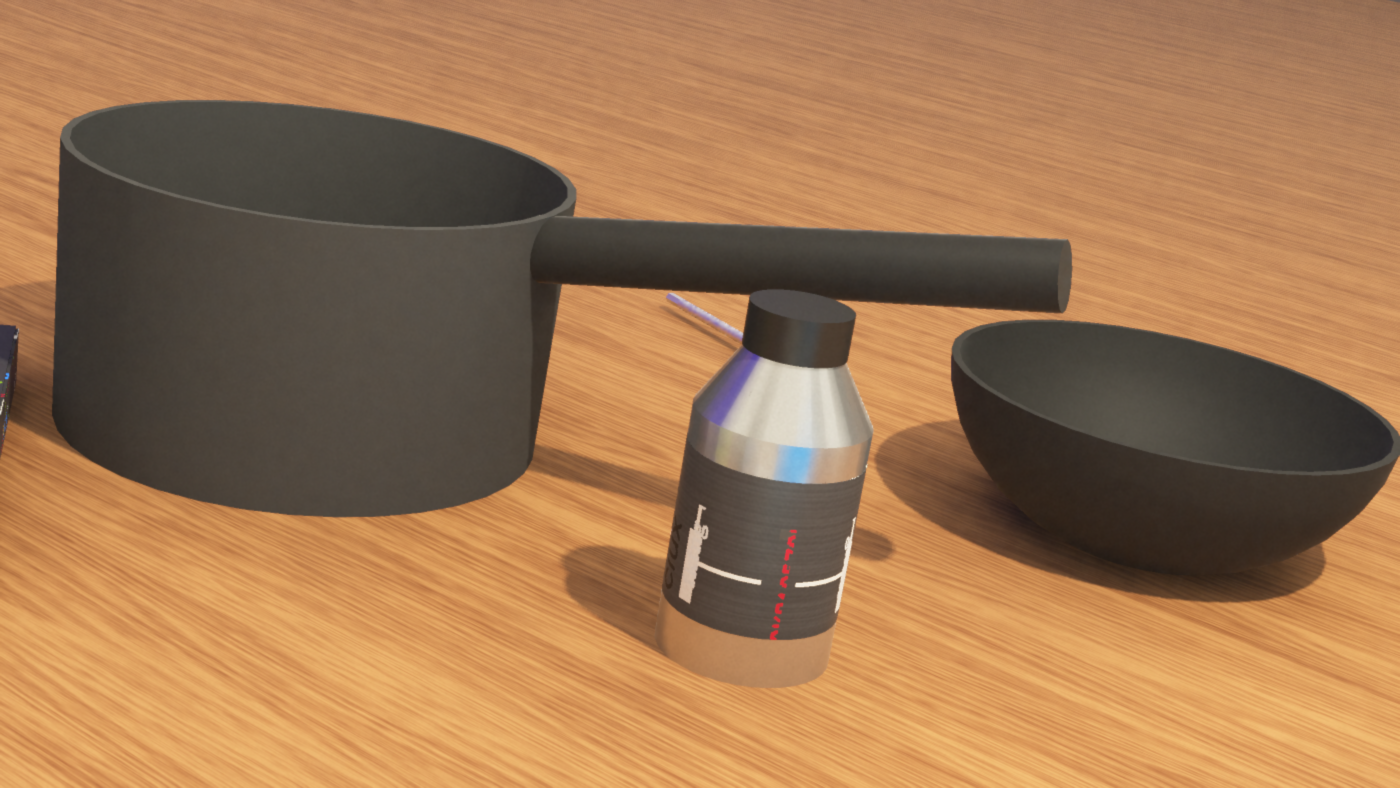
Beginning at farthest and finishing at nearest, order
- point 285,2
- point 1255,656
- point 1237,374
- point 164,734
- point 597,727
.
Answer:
point 285,2
point 1237,374
point 1255,656
point 597,727
point 164,734

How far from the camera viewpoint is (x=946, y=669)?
0.59 metres

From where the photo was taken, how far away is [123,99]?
45.25 inches

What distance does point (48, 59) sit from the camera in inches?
48.10

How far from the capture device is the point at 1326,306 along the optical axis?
113.1cm

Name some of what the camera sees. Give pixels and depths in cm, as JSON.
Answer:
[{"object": "pot", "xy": [385, 317], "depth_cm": 61.1}]

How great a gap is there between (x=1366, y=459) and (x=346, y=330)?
1.193 feet

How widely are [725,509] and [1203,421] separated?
0.971 ft

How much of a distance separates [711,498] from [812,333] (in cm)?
5.4

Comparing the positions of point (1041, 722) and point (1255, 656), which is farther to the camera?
point (1255, 656)

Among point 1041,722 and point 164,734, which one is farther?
point 1041,722

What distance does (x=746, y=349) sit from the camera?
554 millimetres

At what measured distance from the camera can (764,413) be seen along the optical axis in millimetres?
543

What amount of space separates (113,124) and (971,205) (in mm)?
660

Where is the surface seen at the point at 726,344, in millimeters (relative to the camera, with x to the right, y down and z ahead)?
(12, -22, 876)

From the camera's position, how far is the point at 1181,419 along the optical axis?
780 millimetres

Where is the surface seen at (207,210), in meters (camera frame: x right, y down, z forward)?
(-0.146, -0.054, 0.595)

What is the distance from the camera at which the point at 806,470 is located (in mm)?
544
